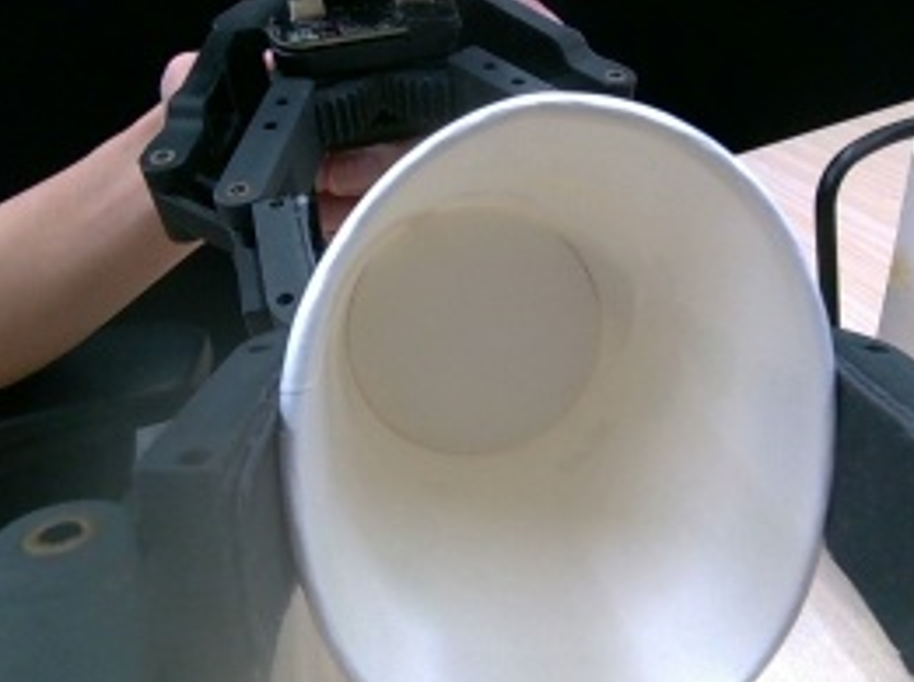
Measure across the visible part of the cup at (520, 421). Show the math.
Real size ≈ 6.2 cm
Opposite edges: (288, 421), (828, 421)
Size in pixels = 828 − 288 = 540 px
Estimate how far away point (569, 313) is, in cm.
15.4
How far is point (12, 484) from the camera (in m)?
0.401
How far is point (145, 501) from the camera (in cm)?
6.6
